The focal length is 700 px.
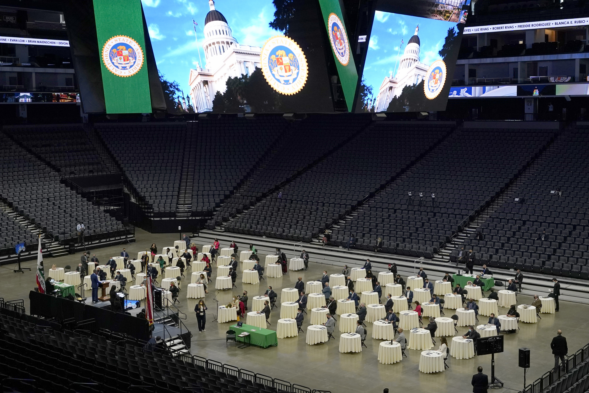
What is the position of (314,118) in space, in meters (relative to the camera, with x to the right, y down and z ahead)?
(1.56, -6.15, 55.68)

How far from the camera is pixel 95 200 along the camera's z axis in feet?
155

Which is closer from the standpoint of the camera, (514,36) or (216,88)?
(216,88)

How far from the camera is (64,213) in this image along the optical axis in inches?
1654

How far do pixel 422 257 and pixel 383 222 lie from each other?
14.1 feet

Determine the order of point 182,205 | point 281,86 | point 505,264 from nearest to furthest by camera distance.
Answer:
point 281,86
point 505,264
point 182,205

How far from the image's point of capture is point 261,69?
2808 cm

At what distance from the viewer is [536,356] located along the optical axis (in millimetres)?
22555

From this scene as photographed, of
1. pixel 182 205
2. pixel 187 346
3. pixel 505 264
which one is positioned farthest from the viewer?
pixel 182 205

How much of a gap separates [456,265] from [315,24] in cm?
1447

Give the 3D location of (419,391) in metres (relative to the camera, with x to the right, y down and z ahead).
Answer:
(3.50, 5.49, 19.90)

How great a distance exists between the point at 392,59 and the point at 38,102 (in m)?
32.0

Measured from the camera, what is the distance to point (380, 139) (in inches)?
1967

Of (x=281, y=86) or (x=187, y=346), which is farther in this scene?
(x=281, y=86)

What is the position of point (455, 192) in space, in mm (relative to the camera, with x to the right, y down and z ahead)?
(9194, -249, 40364)

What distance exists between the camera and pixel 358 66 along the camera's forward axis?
86.8ft

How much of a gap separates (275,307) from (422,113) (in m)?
10.3

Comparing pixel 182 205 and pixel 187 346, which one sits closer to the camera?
pixel 187 346

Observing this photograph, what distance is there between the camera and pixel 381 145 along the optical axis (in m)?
49.0

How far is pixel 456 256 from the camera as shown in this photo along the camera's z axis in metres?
34.4

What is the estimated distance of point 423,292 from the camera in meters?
28.1

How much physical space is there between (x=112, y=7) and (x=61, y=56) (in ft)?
86.6

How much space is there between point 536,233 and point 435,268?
5.13m
